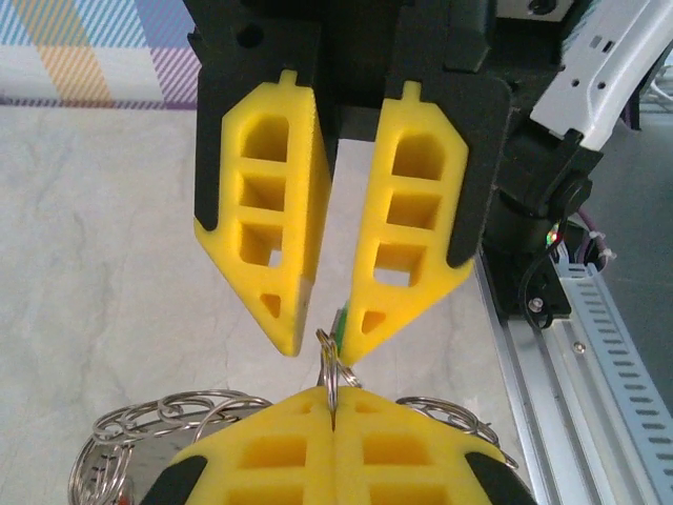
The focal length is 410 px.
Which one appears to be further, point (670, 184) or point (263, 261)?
point (670, 184)

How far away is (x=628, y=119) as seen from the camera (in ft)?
2.036

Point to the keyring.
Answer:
(330,363)

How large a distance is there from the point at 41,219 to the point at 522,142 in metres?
0.522

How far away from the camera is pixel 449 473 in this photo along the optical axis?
5.8 centimetres

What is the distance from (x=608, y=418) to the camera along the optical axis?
13.13 inches

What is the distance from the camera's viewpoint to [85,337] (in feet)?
1.241

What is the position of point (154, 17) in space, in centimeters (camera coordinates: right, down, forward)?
(-25.6, -34.3, 59.2)

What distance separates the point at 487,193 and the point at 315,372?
299 mm

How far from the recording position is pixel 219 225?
0.304 feet

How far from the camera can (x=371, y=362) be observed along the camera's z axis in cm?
36.5

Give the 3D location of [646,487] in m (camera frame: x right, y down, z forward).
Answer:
(0.232, 0.172, 0.301)

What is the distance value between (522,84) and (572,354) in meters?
0.341

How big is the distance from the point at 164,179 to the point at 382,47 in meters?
0.490

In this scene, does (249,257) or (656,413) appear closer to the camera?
(249,257)

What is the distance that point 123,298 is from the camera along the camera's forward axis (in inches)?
16.02

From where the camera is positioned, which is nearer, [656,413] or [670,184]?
[656,413]

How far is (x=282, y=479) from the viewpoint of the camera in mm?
58
